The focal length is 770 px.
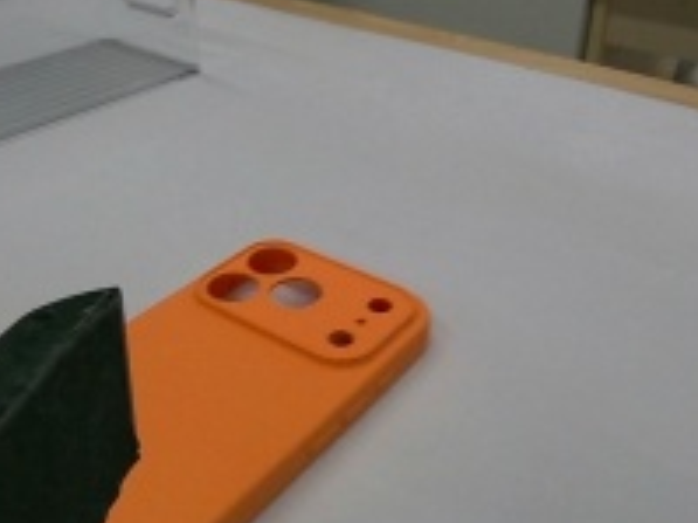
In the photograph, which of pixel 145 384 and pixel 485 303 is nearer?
pixel 145 384

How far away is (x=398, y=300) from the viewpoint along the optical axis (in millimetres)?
242

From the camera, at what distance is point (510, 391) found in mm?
227

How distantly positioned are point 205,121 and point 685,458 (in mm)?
282

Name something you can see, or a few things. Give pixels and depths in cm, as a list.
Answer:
- case [222,401]: 20.8 cm

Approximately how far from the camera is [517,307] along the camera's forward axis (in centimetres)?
26.1

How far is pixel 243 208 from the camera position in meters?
0.319

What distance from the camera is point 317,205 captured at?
0.321 meters

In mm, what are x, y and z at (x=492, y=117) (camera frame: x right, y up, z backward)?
(75, 75, -398)

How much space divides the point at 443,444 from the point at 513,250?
105 mm

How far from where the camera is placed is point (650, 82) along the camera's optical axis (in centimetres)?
50.8

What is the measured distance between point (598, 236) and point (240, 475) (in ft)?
0.593

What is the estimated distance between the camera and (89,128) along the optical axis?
0.387 metres

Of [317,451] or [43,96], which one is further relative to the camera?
[43,96]

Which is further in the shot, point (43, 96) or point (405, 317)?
point (43, 96)

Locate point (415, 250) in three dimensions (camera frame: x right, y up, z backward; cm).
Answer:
(2.5, 0.4, -29.1)

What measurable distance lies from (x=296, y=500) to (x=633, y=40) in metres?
1.473

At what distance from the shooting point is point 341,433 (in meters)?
0.213
